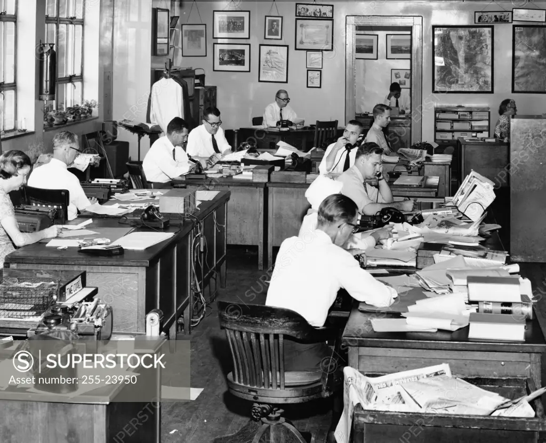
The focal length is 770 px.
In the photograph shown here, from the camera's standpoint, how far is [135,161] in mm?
11406

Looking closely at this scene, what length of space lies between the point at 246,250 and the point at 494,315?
5.32 m

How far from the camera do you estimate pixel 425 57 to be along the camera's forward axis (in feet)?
45.3

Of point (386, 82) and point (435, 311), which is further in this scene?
point (386, 82)

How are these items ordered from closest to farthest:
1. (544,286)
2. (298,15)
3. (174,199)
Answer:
(174,199) < (544,286) < (298,15)

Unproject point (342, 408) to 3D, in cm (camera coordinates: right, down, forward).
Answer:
(36, 99, 408)

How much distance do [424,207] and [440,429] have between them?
3882mm

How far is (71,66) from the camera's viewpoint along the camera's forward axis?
1059cm

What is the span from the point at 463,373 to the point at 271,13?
11752 millimetres

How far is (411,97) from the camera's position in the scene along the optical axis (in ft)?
45.7

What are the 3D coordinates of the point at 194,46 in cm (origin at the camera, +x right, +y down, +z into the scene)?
(-145, -324, 1429)

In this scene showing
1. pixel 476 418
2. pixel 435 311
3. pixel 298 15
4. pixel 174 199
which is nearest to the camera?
pixel 476 418

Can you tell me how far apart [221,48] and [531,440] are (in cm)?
1234

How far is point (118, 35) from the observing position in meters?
11.5

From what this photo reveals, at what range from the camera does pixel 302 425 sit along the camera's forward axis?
164 inches

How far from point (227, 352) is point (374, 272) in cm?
165

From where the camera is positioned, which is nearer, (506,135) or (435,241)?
(435,241)

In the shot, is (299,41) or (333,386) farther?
(299,41)

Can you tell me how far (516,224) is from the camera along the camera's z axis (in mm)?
7895

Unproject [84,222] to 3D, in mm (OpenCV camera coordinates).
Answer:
(-1279, 7, 5234)

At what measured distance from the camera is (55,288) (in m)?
3.14

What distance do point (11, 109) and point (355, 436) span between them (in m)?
6.90

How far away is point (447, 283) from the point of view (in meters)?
3.66
